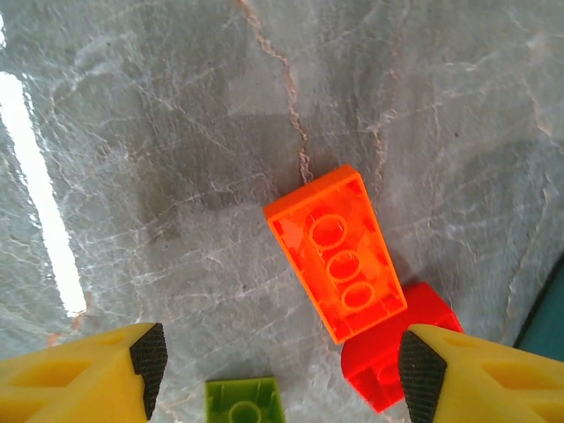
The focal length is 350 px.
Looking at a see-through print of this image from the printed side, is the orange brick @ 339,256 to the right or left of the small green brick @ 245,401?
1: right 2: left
1
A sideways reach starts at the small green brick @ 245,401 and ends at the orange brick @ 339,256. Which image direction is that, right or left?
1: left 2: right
2
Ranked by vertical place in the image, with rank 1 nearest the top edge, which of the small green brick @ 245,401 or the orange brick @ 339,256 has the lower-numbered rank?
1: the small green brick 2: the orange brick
2
